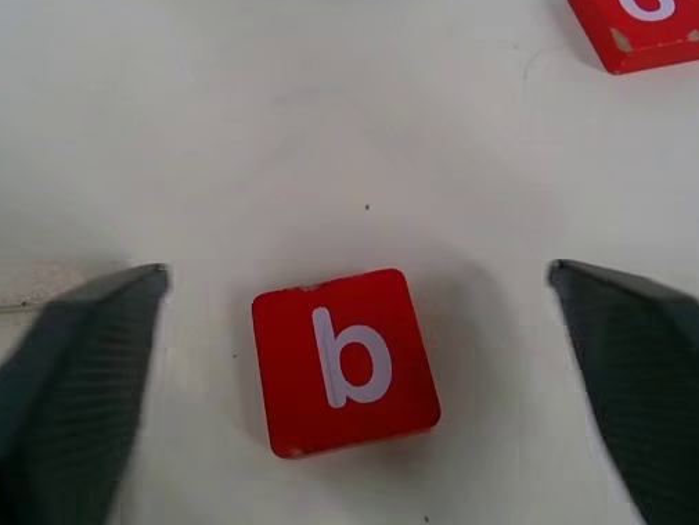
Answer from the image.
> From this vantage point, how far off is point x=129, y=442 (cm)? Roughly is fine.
Approx. 8 centimetres
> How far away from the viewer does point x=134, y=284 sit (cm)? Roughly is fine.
Approx. 9 centimetres
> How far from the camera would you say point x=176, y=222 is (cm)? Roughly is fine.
Approx. 13 centimetres
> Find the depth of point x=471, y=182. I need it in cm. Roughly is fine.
Approx. 13 centimetres
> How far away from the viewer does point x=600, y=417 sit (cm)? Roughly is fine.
Approx. 9 centimetres
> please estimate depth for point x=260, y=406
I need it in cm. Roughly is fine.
Approx. 11 centimetres
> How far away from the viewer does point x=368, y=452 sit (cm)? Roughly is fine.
Approx. 11 centimetres
